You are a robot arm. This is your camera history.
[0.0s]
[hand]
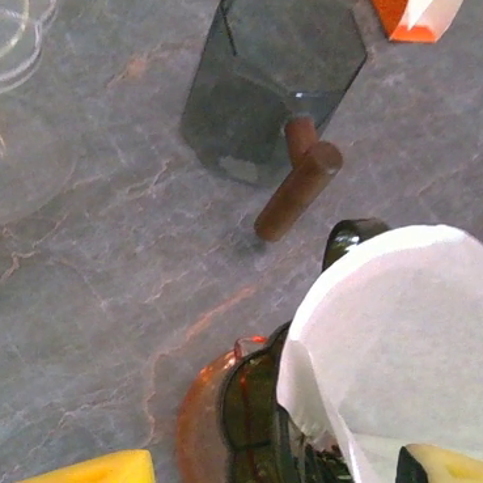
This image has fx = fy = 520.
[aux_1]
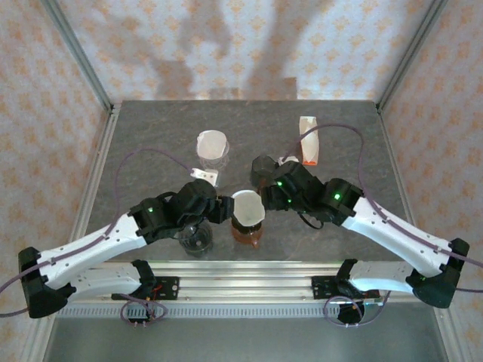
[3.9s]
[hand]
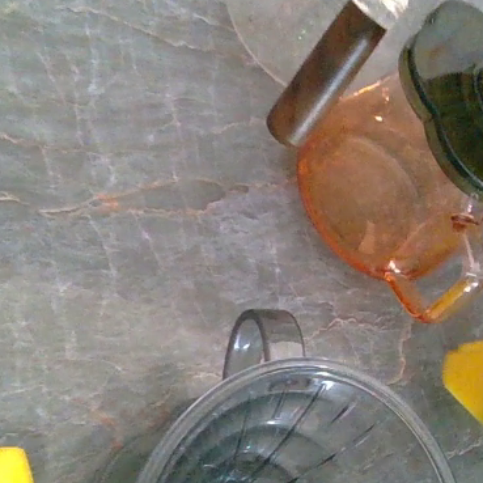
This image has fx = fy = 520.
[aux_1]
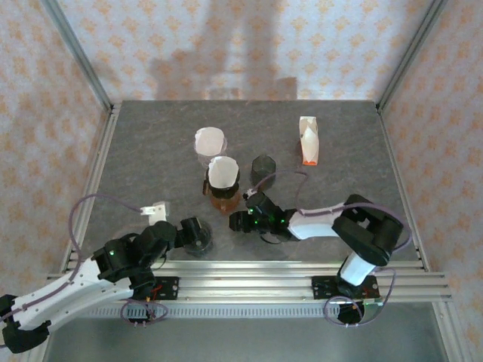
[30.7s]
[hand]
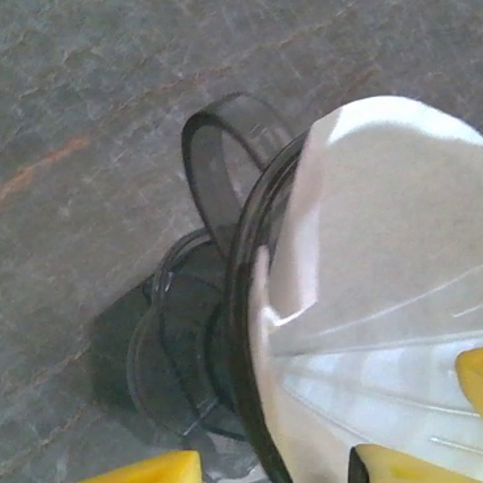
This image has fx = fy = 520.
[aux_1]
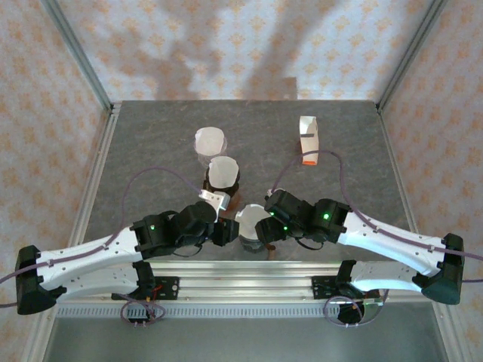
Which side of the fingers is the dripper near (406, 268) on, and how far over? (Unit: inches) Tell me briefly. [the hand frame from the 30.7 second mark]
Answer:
For the dripper near (406, 268): 1.6 inches to the right.
